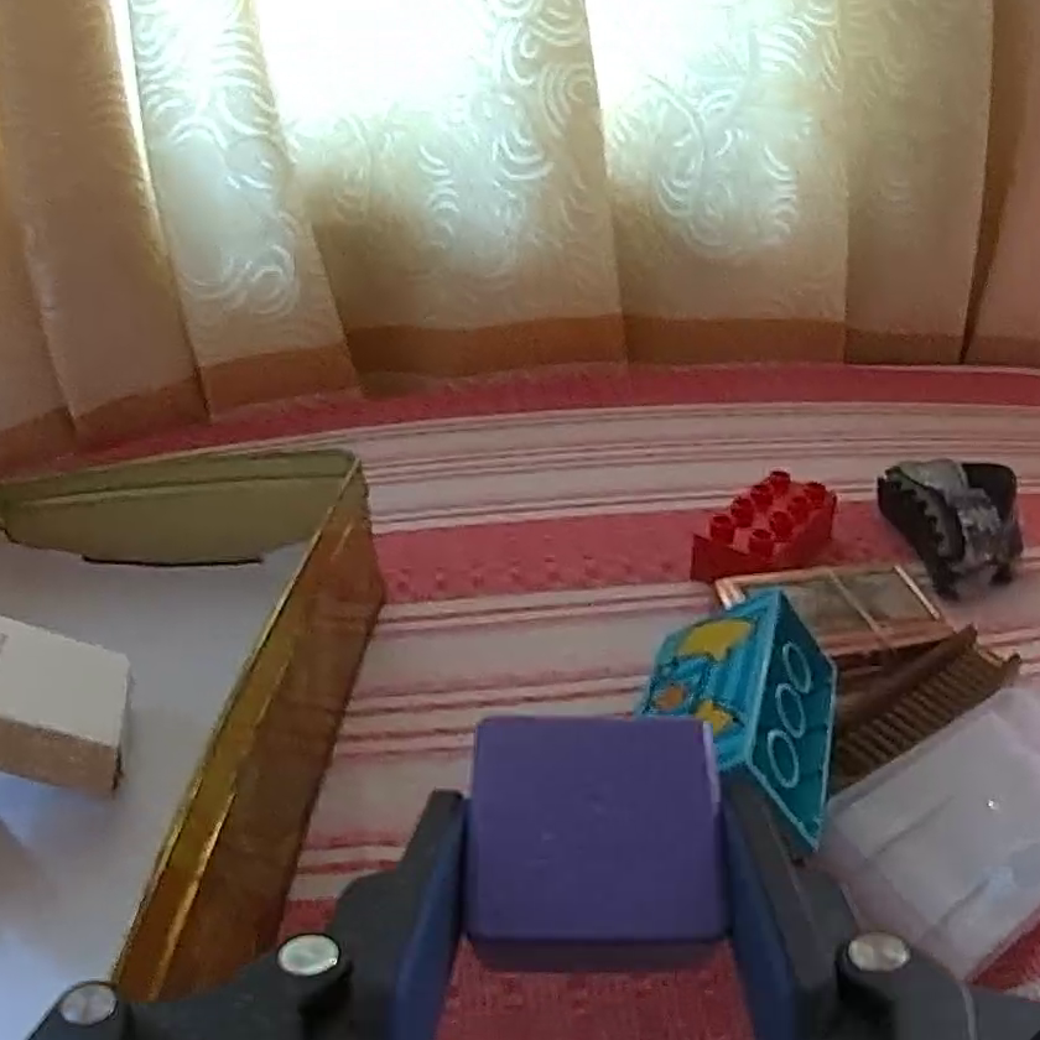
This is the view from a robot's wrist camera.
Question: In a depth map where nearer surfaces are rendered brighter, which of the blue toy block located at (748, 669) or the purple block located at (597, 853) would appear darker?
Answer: the blue toy block

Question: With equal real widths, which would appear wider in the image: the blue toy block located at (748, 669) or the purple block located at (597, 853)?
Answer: the purple block

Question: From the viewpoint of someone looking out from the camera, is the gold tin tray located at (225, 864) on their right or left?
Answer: left

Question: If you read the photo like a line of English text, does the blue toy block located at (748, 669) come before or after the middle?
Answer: after

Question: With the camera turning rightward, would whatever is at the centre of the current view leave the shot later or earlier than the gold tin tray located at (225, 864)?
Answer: later

